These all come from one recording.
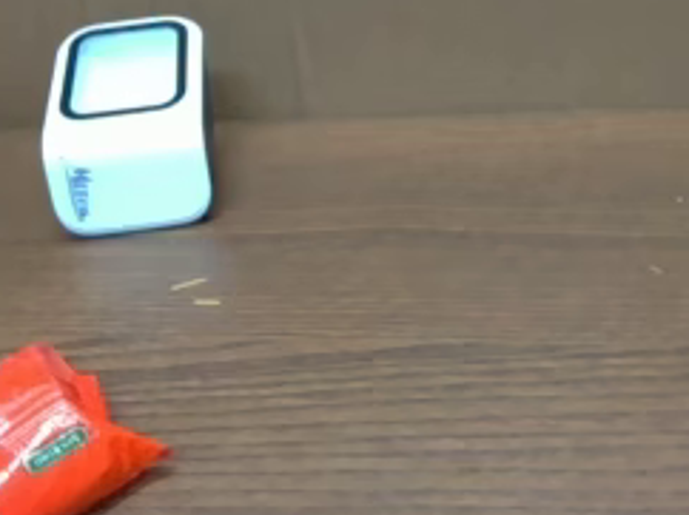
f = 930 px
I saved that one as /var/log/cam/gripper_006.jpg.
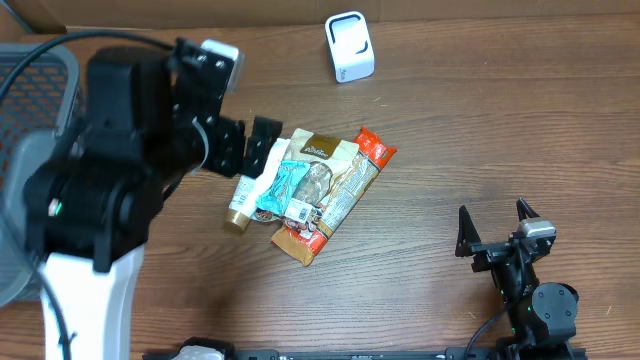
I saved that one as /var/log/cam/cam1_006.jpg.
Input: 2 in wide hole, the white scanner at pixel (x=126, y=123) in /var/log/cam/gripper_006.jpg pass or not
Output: nope
